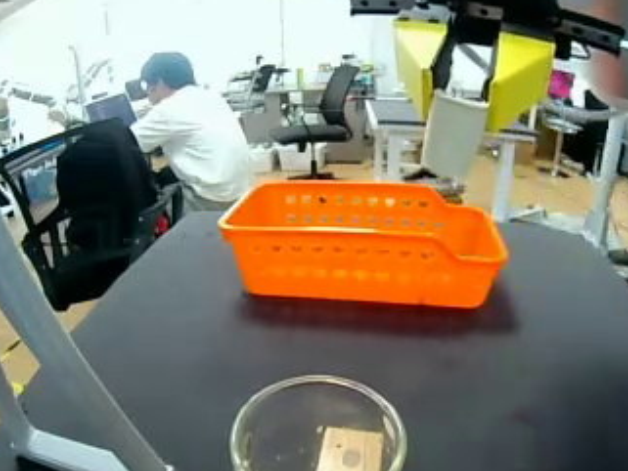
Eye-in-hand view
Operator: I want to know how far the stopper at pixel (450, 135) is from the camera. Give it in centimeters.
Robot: 12
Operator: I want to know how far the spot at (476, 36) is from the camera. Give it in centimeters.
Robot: 19
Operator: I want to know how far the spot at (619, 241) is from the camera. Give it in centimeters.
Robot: 207
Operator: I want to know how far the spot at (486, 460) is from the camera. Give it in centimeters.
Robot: 24
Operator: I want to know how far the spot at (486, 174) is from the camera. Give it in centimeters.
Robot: 361
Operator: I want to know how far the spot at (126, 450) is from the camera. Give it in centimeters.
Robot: 21
